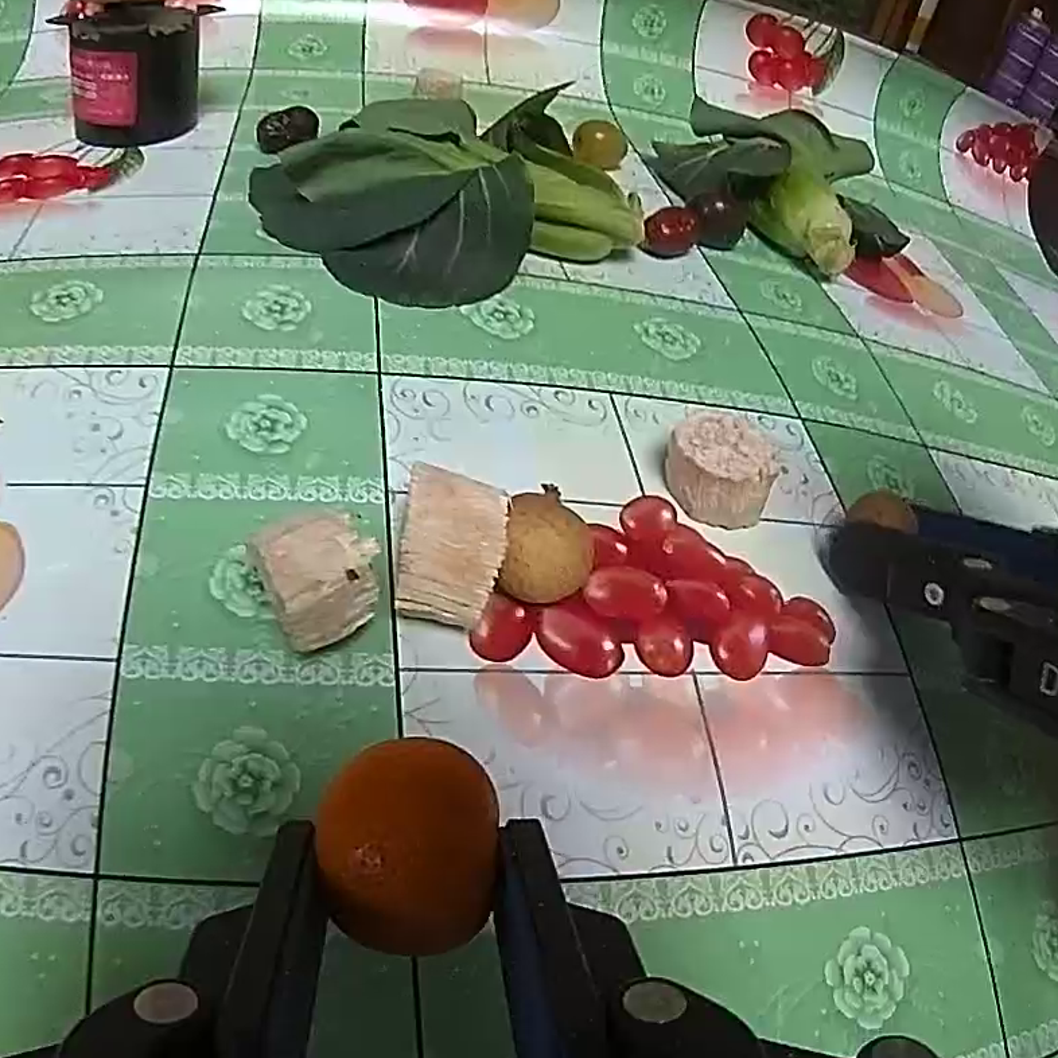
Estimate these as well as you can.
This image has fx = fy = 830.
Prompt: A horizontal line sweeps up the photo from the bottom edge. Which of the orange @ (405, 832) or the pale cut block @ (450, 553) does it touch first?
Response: the orange

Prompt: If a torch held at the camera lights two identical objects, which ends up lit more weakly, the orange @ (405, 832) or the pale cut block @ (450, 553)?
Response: the pale cut block

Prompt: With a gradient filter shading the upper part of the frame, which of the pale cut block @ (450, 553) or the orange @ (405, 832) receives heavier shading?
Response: the pale cut block

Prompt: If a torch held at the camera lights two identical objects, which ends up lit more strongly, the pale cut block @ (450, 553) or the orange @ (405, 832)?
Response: the orange

